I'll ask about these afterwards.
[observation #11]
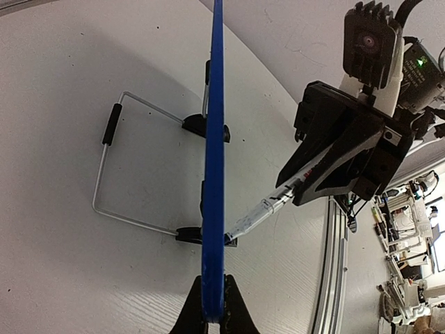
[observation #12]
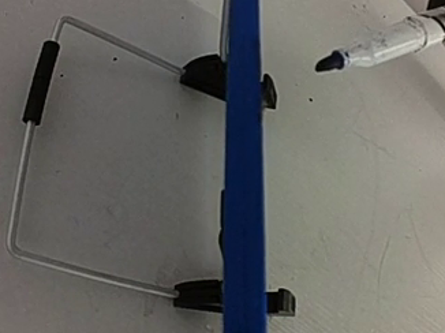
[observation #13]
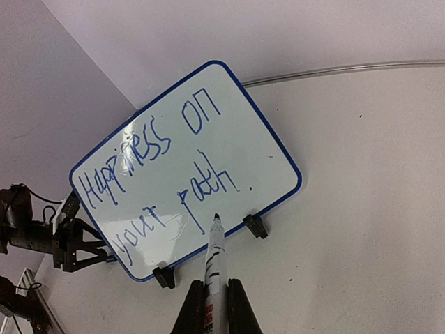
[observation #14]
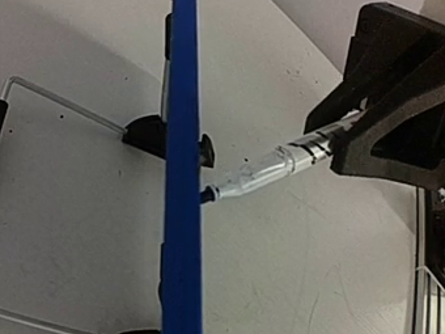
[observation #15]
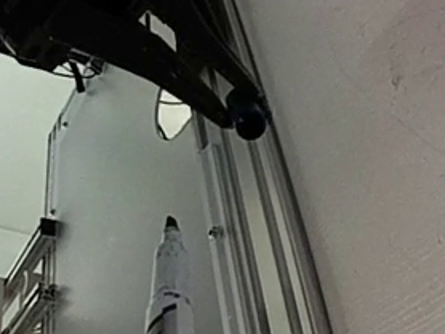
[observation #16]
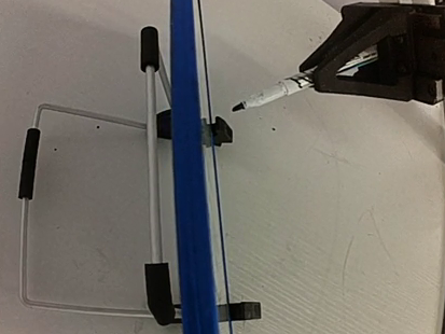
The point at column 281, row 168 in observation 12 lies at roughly 351 millimetres from the camera.
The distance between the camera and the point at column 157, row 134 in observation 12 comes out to 300 millimetres.
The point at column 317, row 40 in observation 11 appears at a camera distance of 593 millimetres.
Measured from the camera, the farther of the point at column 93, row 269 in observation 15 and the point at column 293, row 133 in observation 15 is the point at column 93, row 269 in observation 15.
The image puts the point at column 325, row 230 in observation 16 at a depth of 351 millimetres.
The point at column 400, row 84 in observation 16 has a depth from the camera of 232 millimetres.
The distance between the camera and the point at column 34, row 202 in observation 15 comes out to 1662 millimetres.
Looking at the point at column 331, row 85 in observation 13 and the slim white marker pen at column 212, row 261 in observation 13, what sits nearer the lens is the slim white marker pen at column 212, row 261 in observation 13.
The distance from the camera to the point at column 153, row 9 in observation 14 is 446 millimetres.
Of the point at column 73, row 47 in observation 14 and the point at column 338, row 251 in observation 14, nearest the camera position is the point at column 73, row 47 in observation 14.
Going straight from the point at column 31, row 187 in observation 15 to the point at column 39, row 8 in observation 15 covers 1502 millimetres.
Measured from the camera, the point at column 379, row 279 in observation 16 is 349 millimetres away.
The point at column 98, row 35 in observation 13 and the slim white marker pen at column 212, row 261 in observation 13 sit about 842 millimetres from each other.
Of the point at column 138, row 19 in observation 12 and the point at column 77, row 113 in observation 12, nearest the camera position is the point at column 77, row 113 in observation 12.
